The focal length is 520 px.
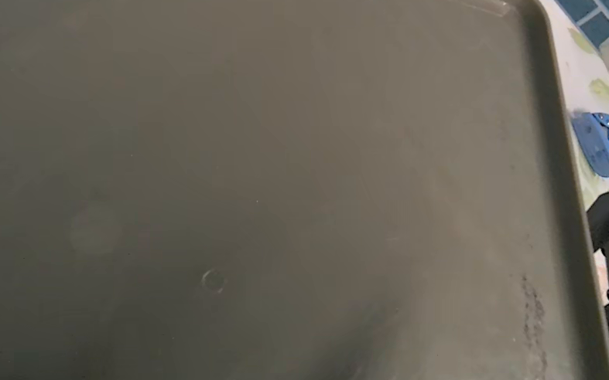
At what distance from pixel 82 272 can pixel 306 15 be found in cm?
8.3

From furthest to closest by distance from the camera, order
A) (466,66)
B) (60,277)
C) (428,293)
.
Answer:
(466,66)
(428,293)
(60,277)

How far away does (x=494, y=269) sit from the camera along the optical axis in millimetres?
142

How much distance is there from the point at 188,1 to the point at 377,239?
3.00 inches

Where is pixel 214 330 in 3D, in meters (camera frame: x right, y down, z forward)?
(-0.018, 0.027, 0.118)

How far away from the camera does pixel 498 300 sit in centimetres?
14.0

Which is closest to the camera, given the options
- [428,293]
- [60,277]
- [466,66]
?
[60,277]

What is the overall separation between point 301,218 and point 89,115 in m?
0.053

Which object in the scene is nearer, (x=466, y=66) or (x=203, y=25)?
(x=203, y=25)

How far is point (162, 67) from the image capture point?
13.0 cm

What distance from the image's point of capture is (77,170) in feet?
0.389

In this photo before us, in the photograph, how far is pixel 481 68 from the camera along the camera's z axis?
0.160m

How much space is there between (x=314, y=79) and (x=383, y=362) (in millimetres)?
70

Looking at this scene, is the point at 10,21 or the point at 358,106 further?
the point at 358,106

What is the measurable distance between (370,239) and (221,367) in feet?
0.144

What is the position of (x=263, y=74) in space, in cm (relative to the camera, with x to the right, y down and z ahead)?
(-1.0, -2.9, 13.7)

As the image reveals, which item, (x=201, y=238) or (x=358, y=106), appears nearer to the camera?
(x=201, y=238)

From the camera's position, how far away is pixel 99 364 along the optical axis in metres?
0.110

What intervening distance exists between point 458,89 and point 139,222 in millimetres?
97

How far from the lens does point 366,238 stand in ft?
0.437

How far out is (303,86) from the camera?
140 millimetres

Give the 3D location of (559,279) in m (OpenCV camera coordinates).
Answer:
(0.076, 0.025, 0.149)

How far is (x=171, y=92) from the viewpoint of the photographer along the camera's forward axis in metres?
0.129
